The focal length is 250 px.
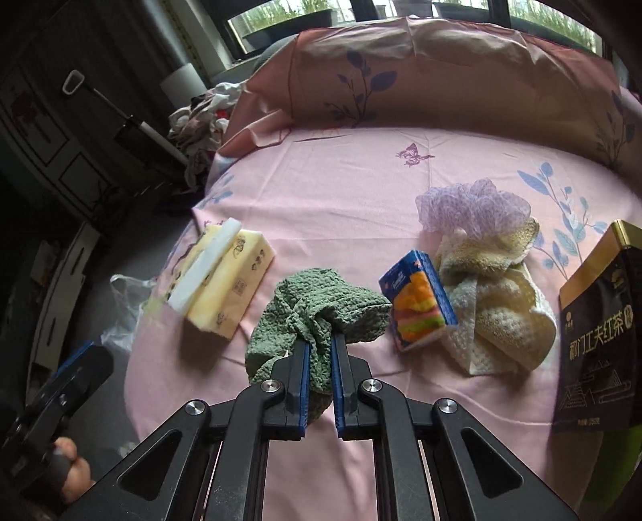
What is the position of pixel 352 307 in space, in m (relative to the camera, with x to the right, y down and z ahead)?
(0.016, 0.016, 0.119)

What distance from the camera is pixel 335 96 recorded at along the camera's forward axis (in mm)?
411

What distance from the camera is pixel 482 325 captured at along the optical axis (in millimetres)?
170

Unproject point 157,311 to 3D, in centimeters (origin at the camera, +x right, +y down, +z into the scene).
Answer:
(-24.4, 5.7, 31.3)

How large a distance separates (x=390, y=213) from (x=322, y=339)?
215mm

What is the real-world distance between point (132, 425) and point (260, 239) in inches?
13.16

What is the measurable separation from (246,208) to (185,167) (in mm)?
1060

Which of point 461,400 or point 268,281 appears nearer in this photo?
point 461,400

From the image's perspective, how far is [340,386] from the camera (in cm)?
8.0

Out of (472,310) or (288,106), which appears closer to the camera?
(472,310)

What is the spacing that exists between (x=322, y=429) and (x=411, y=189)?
11.35 inches

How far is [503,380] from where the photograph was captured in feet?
0.515

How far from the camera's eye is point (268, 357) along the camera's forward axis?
13.7 cm

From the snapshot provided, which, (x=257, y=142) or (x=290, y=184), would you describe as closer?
(x=290, y=184)

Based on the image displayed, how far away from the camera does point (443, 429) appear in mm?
56

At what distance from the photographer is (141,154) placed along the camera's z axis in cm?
84.3

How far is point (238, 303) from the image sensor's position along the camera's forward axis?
0.256 metres

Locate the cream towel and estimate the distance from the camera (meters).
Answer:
(498, 304), 0.164 meters
